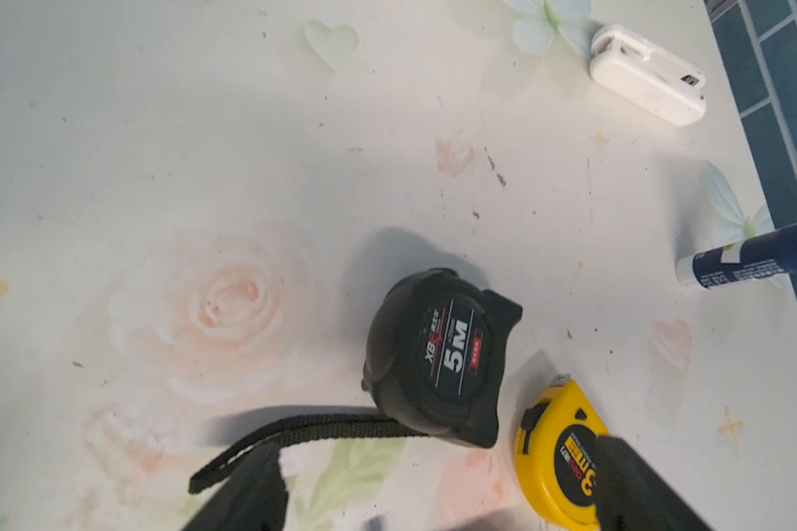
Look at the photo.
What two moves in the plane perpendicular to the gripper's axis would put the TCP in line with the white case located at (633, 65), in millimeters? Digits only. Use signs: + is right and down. [+156, -35]
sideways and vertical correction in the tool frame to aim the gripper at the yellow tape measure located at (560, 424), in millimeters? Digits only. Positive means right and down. [+67, +103]
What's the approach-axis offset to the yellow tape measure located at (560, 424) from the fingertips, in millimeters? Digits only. 92
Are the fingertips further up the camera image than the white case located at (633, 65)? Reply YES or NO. NO
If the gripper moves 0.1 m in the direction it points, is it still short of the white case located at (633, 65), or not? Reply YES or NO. YES
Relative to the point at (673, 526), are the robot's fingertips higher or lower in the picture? higher
